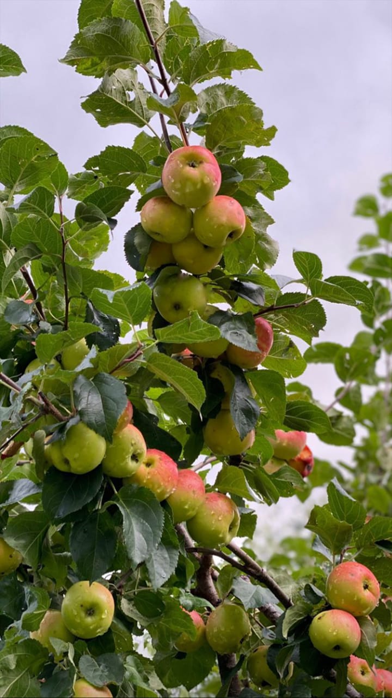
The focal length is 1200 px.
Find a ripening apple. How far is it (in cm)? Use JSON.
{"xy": [191, 176], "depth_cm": 124.3}
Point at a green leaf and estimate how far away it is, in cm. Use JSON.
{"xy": [106, 47], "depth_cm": 133.0}
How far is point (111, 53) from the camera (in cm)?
133.8
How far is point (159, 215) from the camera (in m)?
1.26
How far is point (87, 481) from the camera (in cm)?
119.8
